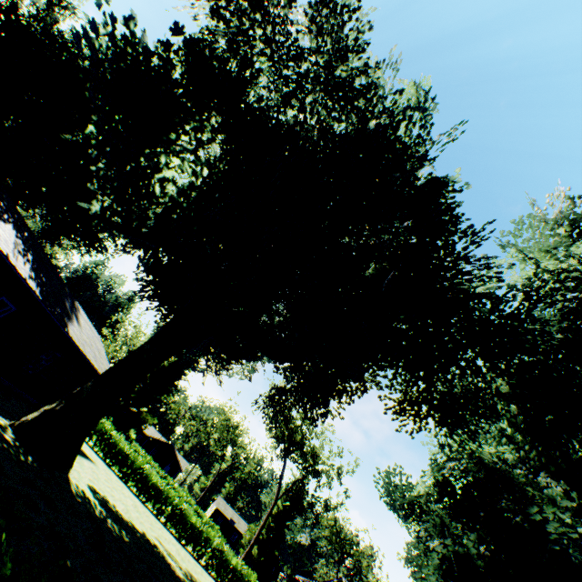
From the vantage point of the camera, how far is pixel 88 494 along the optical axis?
12.5 meters

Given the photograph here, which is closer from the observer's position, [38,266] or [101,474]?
[38,266]

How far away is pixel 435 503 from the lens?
2591cm

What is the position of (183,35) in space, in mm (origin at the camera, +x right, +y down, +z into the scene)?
(-3984, -9464, 10758)

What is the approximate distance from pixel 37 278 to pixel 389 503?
3141 centimetres

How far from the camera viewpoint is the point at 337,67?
15.8m

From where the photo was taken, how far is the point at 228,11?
10.9m

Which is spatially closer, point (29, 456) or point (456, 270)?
point (29, 456)

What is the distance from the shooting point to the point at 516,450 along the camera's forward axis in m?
17.8

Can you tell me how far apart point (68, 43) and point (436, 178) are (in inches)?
1268

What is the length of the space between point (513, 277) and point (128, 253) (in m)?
25.1

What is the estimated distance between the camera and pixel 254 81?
14375mm

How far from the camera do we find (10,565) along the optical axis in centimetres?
167

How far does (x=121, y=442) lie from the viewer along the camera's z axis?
82.9ft

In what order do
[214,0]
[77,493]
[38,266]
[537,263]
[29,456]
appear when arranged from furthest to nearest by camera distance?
[537,263]
[38,266]
[214,0]
[77,493]
[29,456]

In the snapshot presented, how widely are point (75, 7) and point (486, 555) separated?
174 feet

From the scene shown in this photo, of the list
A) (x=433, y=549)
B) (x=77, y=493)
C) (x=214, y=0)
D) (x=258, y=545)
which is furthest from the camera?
(x=258, y=545)

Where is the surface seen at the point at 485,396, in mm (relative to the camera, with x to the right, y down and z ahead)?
(12958, 7010, 19422)

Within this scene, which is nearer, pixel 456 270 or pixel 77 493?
pixel 77 493

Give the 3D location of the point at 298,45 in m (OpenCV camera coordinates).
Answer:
(0.31, -9.68, 11.49)

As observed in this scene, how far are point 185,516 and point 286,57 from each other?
1234 inches

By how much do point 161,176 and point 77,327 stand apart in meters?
12.9

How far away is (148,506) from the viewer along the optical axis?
23719 millimetres
